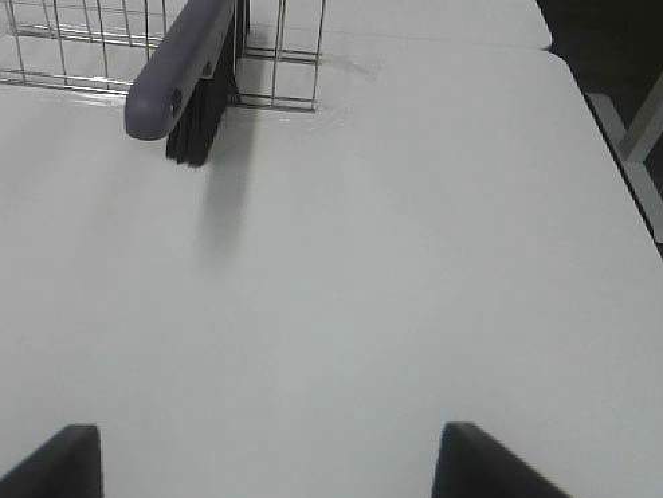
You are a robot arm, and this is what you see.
**Question:** Looking down from my wrist, is the brush handle off to my left?
**Answer:** yes

**Question:** find the forward offset of the brush handle from the fingertips along the tool axis
**Answer:** about 338 mm

**Question:** Find the gripper-frame vertical offset from the pointing axis to the brush handle.
**Answer:** up by 65 mm

